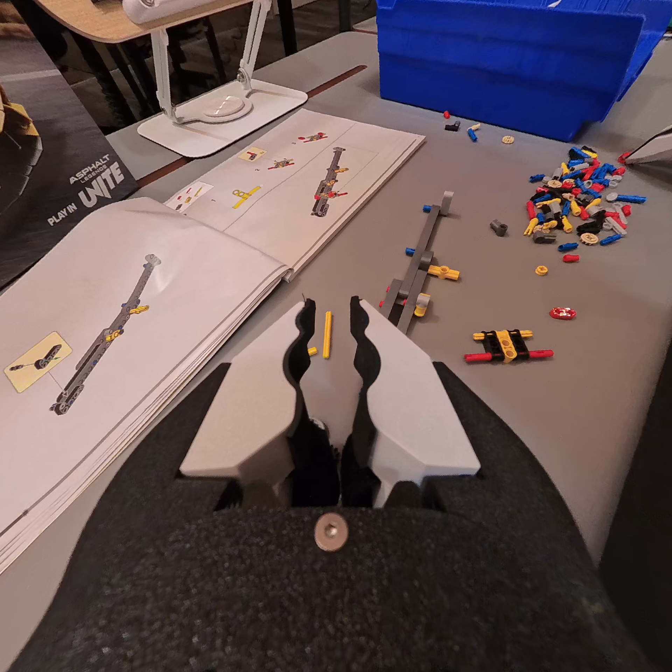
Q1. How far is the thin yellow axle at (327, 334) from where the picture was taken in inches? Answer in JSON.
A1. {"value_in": 8.1}

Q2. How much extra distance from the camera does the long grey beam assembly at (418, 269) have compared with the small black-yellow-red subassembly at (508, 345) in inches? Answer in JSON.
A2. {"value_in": 1.7}

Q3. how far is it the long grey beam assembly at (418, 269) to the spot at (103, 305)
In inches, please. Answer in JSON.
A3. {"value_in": 10.3}

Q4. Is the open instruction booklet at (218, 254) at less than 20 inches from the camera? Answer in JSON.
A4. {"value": true}

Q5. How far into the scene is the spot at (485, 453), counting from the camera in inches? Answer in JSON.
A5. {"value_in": 2.6}

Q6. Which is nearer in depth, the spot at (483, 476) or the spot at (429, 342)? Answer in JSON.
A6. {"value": "spot at (483, 476)"}

